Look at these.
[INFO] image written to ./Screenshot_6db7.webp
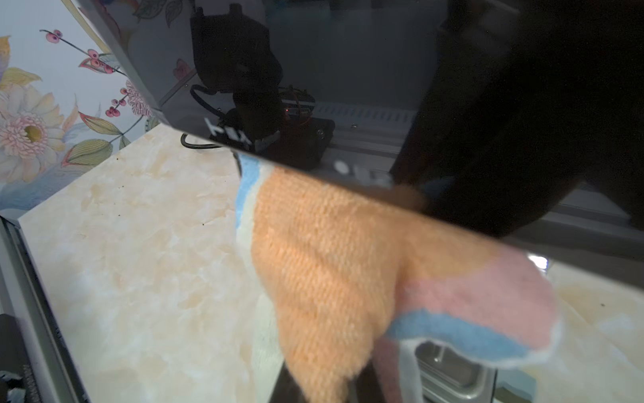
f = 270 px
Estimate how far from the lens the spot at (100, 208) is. 37 cm
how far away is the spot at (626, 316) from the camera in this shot 19 cm
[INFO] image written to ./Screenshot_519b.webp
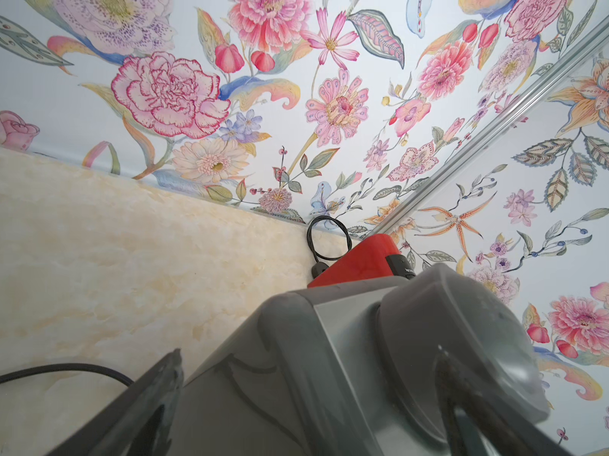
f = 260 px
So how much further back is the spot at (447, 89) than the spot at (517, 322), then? 47 cm
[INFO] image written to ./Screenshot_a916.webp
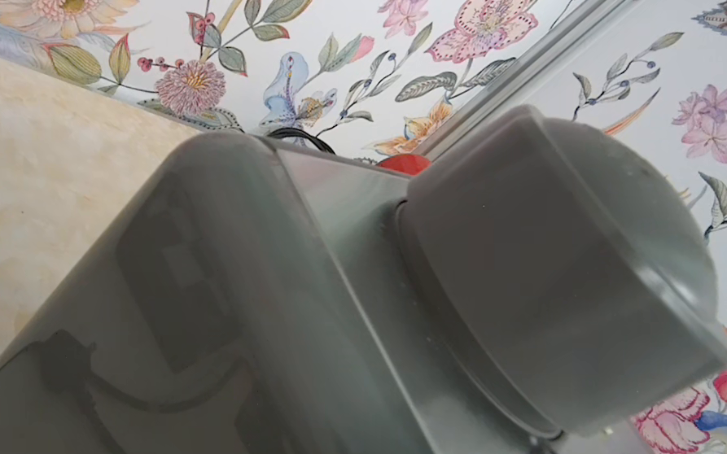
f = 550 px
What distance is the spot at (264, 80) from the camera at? 67 cm
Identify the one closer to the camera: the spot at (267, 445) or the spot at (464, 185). The spot at (267, 445)
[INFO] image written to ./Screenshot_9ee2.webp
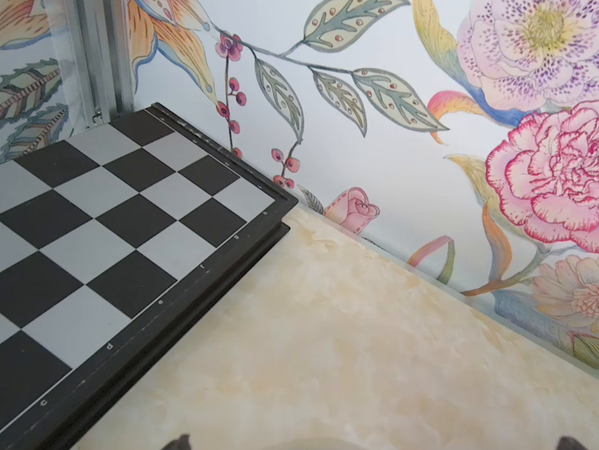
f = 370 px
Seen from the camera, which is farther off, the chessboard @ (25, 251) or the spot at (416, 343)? The spot at (416, 343)
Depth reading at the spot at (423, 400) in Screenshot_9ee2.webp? 28 cm
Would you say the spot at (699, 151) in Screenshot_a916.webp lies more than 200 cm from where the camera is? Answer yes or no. No
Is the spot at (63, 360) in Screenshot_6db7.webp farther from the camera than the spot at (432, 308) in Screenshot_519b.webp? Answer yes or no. Yes
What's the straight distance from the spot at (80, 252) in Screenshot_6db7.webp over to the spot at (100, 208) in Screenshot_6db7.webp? 7 cm
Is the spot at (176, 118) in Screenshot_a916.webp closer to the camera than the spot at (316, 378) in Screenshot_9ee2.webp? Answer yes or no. No
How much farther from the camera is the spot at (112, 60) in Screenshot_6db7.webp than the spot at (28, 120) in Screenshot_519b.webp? 8 cm
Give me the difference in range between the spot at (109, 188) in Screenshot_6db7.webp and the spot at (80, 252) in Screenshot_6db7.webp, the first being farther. 6 cm
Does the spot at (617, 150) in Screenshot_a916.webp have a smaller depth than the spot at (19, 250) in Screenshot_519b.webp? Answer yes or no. Yes
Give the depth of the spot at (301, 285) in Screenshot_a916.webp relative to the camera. 11 cm
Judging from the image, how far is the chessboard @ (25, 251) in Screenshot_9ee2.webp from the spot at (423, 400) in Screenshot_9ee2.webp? 28 cm
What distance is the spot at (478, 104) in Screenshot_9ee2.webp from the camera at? 28 cm
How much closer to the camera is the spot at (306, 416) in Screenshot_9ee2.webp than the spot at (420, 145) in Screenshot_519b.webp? 44 cm
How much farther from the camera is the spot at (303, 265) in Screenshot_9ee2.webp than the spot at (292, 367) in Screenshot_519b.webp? 24 cm
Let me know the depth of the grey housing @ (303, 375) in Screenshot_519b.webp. 10 cm
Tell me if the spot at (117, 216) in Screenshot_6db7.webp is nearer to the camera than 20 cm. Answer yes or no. No
